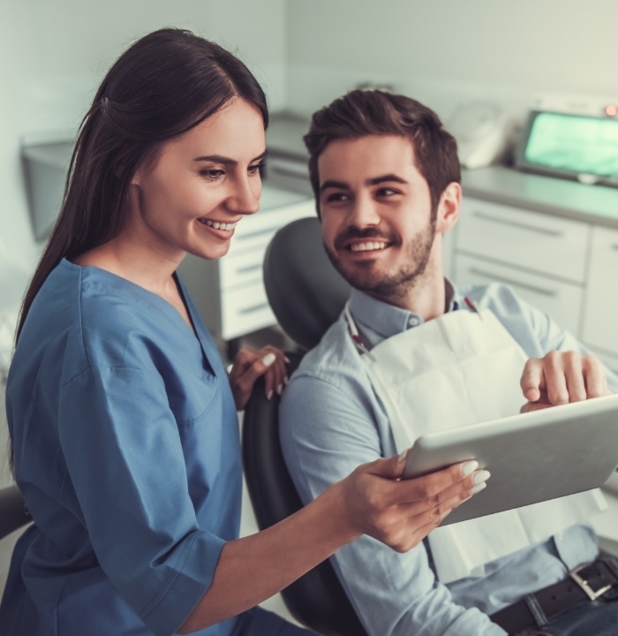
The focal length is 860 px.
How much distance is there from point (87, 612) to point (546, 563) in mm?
716

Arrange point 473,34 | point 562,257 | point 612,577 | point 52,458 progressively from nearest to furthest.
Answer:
point 52,458
point 612,577
point 562,257
point 473,34

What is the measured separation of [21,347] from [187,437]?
9.1 inches

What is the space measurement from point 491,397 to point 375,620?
0.42m

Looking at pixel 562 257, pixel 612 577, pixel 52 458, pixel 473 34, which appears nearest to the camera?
pixel 52 458

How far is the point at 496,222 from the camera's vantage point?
9.95 ft

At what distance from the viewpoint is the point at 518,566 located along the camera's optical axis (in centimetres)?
135

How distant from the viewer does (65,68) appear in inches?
146

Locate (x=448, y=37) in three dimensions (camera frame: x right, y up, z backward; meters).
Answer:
(0.60, 1.21, -3.69)

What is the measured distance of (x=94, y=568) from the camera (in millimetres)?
1072

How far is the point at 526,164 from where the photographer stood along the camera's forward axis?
3311 mm

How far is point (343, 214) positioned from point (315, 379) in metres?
0.30

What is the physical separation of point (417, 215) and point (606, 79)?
210 centimetres

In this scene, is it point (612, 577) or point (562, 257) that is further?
point (562, 257)

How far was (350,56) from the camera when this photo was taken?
161 inches

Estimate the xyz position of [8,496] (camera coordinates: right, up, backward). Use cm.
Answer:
(-49, -29, -138)

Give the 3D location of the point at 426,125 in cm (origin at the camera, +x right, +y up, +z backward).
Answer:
(21, 34, -151)

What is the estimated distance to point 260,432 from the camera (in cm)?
132

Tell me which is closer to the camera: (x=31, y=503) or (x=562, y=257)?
(x=31, y=503)

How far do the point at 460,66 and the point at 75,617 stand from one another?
3146 millimetres

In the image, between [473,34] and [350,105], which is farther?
[473,34]

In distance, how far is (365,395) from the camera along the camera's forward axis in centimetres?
133

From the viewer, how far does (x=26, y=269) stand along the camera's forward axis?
2652 millimetres
